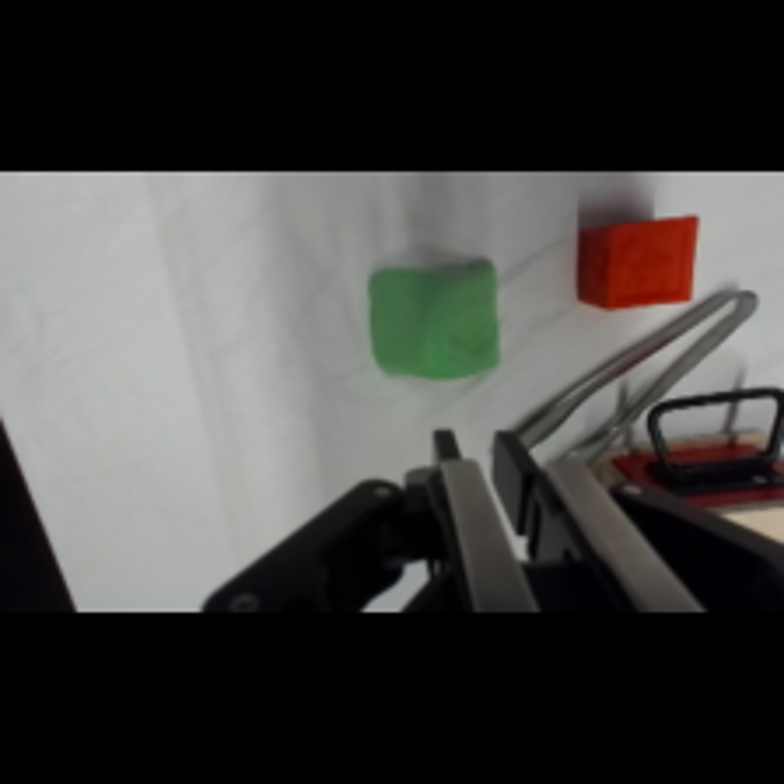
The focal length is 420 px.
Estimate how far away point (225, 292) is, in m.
0.34
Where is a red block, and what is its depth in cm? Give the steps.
Position in the image: (638, 260)
Endpoints: (638, 222), (638, 306)
Size in pixels = 306 - 222 = 84 px
Actual size ≈ 5.4 cm
Depth = focal length * actual size / size in pixels = 420 * 5.4 / 84 = 27.0 cm
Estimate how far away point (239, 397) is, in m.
0.36
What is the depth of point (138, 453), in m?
0.38
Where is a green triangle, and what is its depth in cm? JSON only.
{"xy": [435, 316], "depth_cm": 29.4}
